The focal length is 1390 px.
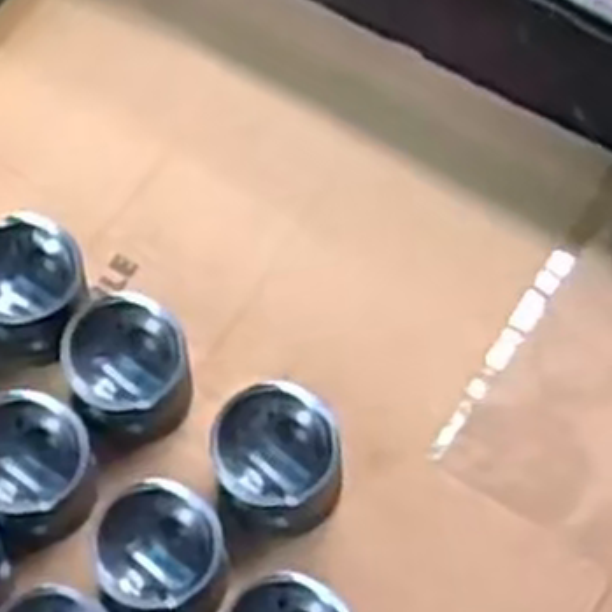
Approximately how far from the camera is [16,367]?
0.996 metres

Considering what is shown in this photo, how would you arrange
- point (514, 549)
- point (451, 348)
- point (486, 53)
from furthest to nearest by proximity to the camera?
1. point (486, 53)
2. point (451, 348)
3. point (514, 549)

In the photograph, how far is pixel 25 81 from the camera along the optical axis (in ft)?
3.633

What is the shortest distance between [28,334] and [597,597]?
43.1 cm

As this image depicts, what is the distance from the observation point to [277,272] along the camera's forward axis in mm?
1073

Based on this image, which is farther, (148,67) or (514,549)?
(148,67)

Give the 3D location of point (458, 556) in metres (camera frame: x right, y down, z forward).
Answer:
(0.102, 0.167, 0.924)

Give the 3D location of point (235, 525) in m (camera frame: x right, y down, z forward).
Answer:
(-0.048, 0.152, 0.954)

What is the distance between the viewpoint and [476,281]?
1062 millimetres

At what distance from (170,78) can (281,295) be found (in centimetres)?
20.1

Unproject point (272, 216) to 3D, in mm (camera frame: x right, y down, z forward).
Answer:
(-26, -69, 1089)

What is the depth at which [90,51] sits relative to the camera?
1.118 metres

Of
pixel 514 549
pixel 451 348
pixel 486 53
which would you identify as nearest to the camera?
pixel 514 549

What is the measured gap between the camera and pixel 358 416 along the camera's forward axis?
1.027 m

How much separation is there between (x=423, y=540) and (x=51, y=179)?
408mm

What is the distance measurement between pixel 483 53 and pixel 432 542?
75.8cm

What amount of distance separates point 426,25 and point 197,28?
0.454m

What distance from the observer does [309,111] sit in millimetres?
1113

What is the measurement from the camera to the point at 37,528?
2.982 feet

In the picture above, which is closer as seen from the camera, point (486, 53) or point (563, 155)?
point (563, 155)

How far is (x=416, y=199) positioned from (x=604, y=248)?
146mm

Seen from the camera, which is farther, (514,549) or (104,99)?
(104,99)

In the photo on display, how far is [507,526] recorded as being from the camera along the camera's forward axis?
93.3 centimetres
